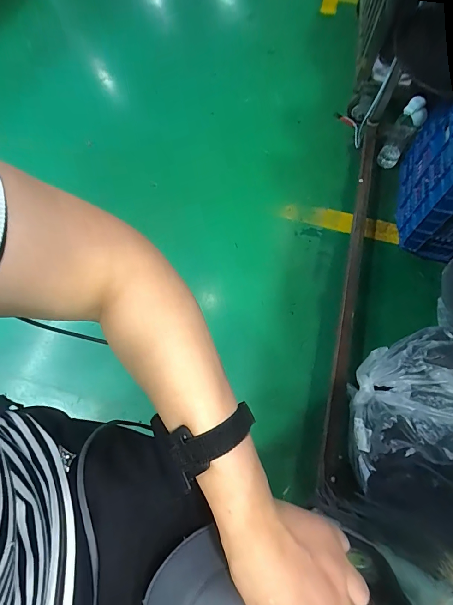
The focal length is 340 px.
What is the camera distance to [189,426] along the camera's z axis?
0.25 metres

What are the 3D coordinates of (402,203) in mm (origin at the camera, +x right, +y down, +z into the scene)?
(551, -311, 1080)

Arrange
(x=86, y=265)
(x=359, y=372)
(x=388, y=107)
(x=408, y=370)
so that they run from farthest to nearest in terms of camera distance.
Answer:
(x=388, y=107), (x=359, y=372), (x=408, y=370), (x=86, y=265)

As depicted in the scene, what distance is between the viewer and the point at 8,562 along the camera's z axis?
16.4 centimetres

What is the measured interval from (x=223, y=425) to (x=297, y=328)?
0.71 metres

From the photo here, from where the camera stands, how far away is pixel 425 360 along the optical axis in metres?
0.72

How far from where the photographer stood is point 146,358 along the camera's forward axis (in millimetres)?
247

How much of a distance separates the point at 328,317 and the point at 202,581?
762 millimetres

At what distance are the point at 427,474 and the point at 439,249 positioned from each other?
640 mm

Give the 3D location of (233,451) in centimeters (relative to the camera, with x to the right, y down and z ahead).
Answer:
(0.5, 10.7, 24.7)

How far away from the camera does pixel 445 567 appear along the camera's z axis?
0.967 ft

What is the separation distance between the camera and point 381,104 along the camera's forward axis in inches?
42.76

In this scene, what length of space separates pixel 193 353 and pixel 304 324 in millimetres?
733

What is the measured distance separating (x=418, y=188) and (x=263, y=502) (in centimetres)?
103.3

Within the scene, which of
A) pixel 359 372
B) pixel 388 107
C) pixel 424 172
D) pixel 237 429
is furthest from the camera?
pixel 388 107

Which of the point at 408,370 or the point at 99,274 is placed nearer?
the point at 99,274

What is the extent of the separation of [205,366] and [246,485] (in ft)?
0.29

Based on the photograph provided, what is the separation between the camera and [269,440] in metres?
0.79

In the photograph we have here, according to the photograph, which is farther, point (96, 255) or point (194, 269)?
point (194, 269)

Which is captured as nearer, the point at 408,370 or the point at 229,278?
the point at 408,370

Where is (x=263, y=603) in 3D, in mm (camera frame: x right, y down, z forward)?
(26, 210, 241)

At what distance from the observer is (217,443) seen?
24.4 centimetres

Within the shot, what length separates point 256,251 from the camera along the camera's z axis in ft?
3.32
